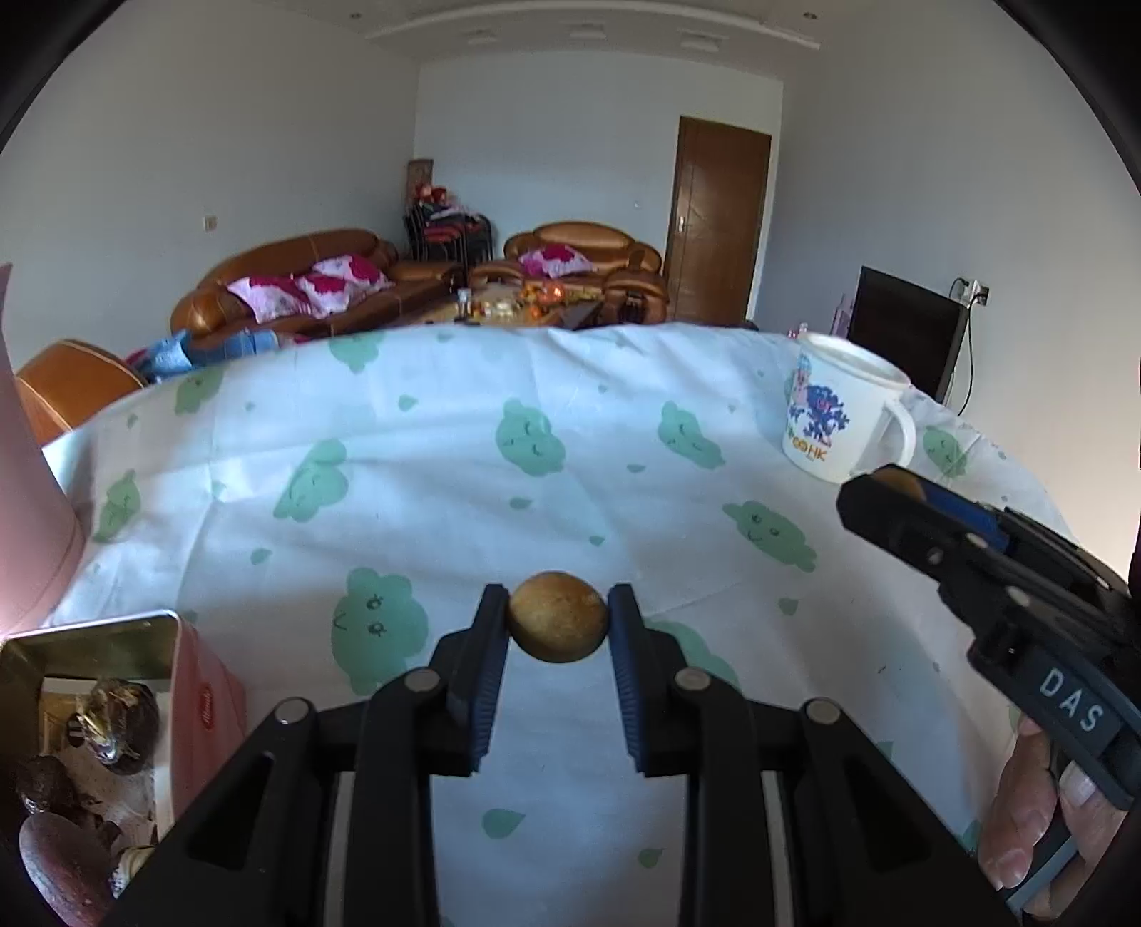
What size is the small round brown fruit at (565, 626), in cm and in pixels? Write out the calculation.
True span ≈ 2.6 cm
Edges: (521, 582), (593, 654)
Apparent span = √((593 − 521)² + (654 − 582)²) = 102 px
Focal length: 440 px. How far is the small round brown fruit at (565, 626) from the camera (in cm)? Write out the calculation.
Distance from the camera = focal length × true span / apparent span = 440 × 2.6 / 102 = 11.2 cm
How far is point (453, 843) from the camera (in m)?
0.10
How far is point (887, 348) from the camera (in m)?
1.26
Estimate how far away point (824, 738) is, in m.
0.06
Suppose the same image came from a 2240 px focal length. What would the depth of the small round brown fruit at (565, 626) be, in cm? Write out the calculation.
Distance from the camera = focal length × true span / apparent span = 2240 × 2.6 / 102 = 57.1 cm
